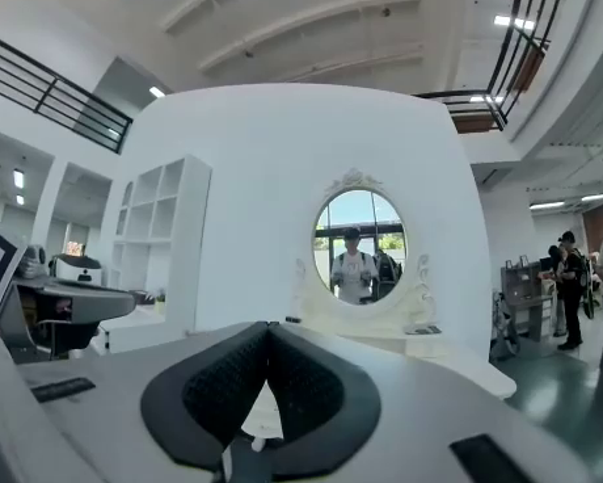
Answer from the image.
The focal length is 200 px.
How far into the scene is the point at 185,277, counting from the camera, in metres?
Roughly 1.14 m.
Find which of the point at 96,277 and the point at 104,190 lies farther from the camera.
The point at 104,190.
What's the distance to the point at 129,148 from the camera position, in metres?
Roughly 2.12 m.
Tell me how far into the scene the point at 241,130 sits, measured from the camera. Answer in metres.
Roughly 1.35 m.
